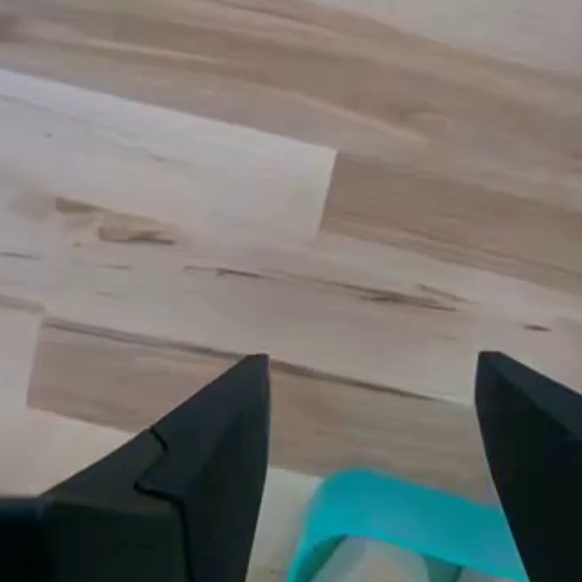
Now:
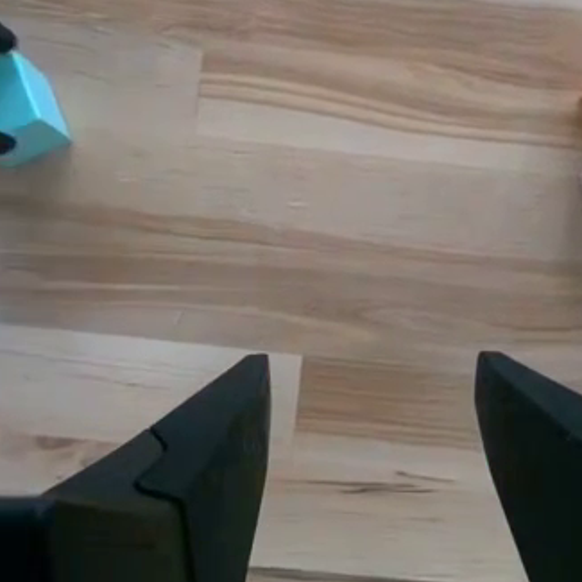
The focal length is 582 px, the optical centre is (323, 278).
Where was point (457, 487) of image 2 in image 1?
[478, 310]
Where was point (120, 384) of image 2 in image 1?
[146, 155]
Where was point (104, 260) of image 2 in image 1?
[141, 20]
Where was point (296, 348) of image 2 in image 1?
[332, 142]
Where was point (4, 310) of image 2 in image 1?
[31, 62]
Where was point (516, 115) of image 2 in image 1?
out of view
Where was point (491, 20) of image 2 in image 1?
out of view
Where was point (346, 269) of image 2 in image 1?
[398, 64]
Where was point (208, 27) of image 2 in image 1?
out of view
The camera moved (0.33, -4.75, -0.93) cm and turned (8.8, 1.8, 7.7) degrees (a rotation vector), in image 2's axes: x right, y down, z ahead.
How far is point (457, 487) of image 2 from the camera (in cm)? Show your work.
Match in image 1: (478, 310)
Lens distortion: small
With the camera's turn undone = (478, 310) rotated by (-8.8, -1.8, -7.7) degrees = (470, 380)
Disparity in y = 380 - 487 = -107 px
Pixels from centre = 380 - 278 = 102 px
Depth = (focal length * move down - pixels from centre * move ahead) / disparity = (582 * (-4.75) - 102 * (-0.93)) / (-107) = (-2764.5 - (-94.86)) / (-107) = -2669.64 / (-107) = 24.9 cm
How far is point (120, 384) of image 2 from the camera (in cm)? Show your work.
Match in image 1: (146, 155)
Lens distortion: small
With the camera's turn undone = (146, 155) rotated by (-8.8, -1.8, -7.7) degrees = (120, 271)
Disparity in y = 271 - 384 = -113 px
Pixels from centre = 271 - 278 = -7 px
Depth = (focal length * move down - pixels from centre * move ahead) / disparity = (582 * (-4.75) - (-7) * (-0.93)) / (-113) = (-2764.5 - 6.51) / (-113) = -2771.01 / (-113) = 24.5 cm
